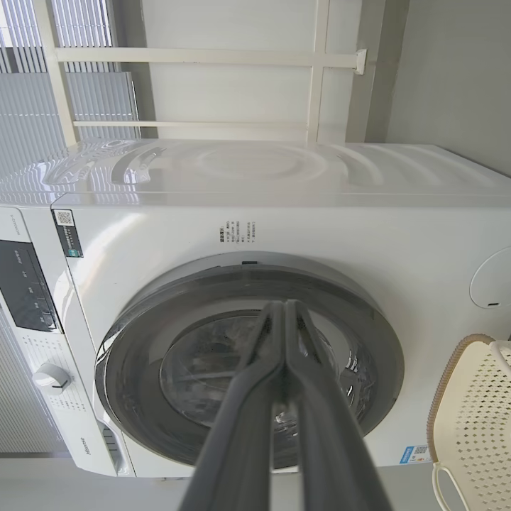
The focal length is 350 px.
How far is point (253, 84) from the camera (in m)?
1.05
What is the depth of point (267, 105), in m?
1.08
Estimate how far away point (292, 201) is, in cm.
41.6
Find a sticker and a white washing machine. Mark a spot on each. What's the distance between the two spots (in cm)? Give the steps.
Sticker: pixel (64, 221), depth ≈ 39.4 cm
White washing machine: pixel (146, 236), depth ≈ 41.3 cm
Offset in the image plane ≈ 8.9 cm
Depth offset = 41.3 − 39.4 = 1.9 cm
Straight-line distance = √(offset in the image plane² + depth offset²) = √(8.9² + 1.9²) = 9.1 cm
